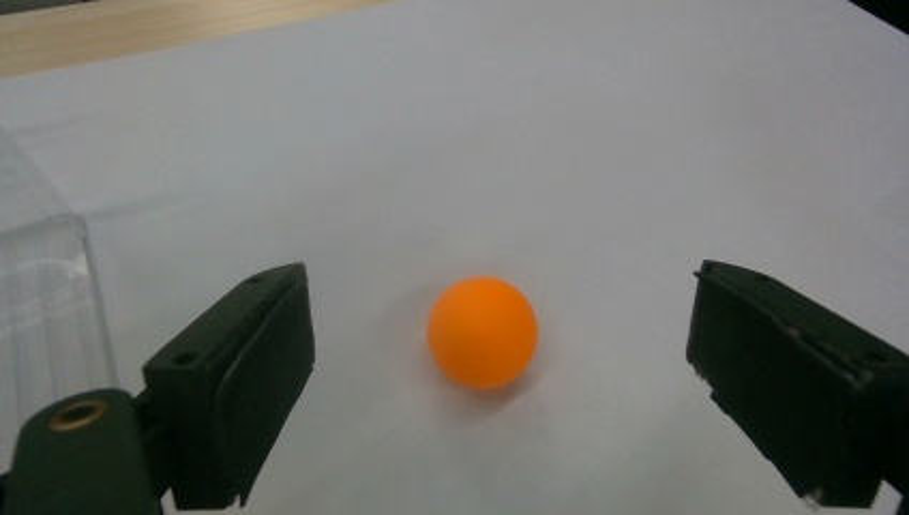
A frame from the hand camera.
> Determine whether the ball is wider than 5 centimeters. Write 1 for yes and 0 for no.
0
